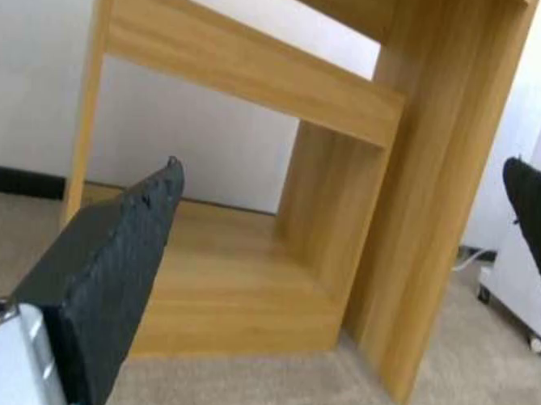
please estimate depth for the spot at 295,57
~69.7 centimetres
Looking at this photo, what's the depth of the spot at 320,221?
~101.4 centimetres
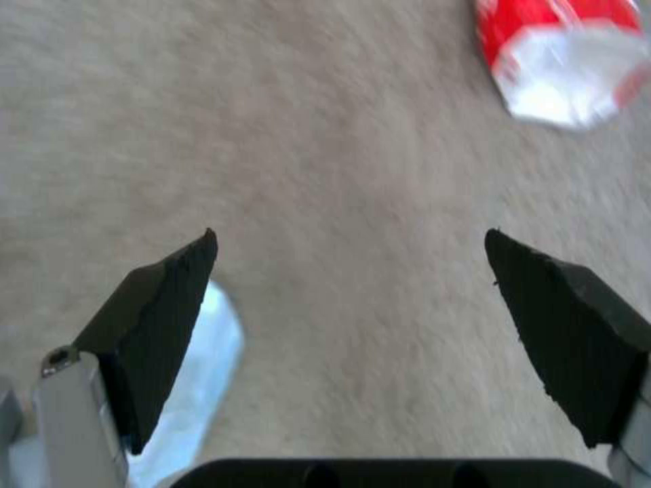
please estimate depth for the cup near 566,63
~28.4 centimetres
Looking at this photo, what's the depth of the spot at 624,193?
~33.0 centimetres
